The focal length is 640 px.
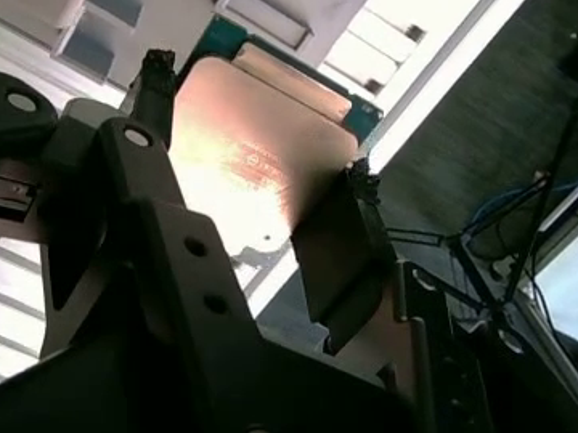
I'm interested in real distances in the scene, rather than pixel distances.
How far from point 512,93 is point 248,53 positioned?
134.4 centimetres

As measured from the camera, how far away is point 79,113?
0.372ft

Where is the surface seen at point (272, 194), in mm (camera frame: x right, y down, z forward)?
(-4, -5, 151)

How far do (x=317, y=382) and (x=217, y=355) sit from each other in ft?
0.065

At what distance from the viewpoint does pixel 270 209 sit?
153mm

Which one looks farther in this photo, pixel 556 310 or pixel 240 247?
pixel 556 310

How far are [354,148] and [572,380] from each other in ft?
4.194

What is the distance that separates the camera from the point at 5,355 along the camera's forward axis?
19.32 inches

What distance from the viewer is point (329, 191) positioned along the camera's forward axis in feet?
0.497

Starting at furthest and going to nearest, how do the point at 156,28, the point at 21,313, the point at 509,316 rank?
the point at 509,316
the point at 21,313
the point at 156,28

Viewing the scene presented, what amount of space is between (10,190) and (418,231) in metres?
1.370

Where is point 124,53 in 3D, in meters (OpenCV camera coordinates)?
(-0.098, -0.097, 0.367)

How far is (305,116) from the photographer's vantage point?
0.459 feet

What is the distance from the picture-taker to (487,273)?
158.6 centimetres

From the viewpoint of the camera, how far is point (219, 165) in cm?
14.4

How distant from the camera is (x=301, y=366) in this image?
3.40 inches

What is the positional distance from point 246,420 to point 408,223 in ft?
4.901

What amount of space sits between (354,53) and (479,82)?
40.66 inches

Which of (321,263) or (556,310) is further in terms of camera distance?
(556,310)

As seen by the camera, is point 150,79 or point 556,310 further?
point 556,310

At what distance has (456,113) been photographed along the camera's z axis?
4.540ft

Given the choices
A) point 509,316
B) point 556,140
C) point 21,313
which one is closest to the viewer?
point 21,313

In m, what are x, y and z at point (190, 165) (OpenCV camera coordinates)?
(-0.023, -0.011, 0.143)
